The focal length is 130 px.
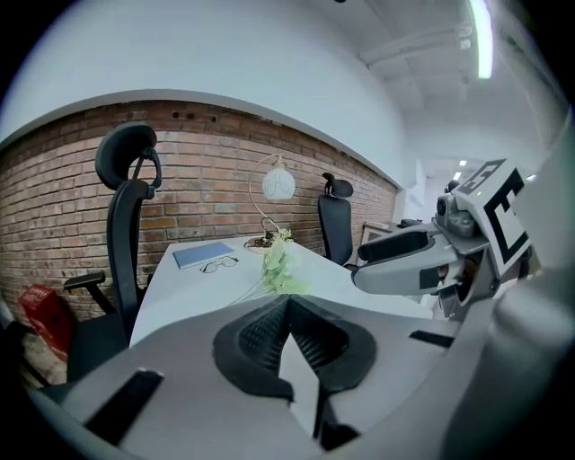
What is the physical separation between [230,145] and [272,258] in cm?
63.2

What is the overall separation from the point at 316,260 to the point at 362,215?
1285 mm

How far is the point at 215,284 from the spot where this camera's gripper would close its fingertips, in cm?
30.1

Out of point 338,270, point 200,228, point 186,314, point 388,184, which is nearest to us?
point 186,314

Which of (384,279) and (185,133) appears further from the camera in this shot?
(185,133)

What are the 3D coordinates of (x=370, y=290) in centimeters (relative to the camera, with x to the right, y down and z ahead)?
(7.5, 5.6, 10.6)

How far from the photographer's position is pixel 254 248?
1.757ft

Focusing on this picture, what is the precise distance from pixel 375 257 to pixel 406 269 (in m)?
0.094

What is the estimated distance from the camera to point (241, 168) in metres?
0.661

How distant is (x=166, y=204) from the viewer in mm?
500

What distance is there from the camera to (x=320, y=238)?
1138mm

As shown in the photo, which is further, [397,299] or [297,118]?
[297,118]

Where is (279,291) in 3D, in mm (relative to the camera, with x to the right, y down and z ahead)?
(-19, 139, 286)

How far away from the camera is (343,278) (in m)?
0.395

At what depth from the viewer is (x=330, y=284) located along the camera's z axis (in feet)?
1.188

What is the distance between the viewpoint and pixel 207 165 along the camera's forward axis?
56.7cm

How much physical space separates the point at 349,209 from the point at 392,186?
1681 millimetres

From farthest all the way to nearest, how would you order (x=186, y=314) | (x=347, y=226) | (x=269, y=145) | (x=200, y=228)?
(x=347, y=226), (x=269, y=145), (x=200, y=228), (x=186, y=314)

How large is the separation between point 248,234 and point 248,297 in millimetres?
517

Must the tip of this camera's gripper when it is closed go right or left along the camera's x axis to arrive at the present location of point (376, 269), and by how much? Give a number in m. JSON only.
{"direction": "right", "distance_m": 0.069}

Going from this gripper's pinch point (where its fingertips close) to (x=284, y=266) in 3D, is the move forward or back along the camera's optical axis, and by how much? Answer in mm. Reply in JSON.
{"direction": "forward", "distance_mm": 181}

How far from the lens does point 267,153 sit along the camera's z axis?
717 millimetres

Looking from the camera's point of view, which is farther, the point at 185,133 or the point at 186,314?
the point at 185,133

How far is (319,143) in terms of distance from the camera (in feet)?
2.961

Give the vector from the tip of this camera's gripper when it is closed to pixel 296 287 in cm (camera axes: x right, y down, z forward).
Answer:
(1.0, 7.0, 16.2)

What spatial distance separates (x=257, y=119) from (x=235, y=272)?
789mm

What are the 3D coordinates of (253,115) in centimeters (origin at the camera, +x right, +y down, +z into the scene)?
(-19.4, -63.8, 61.1)
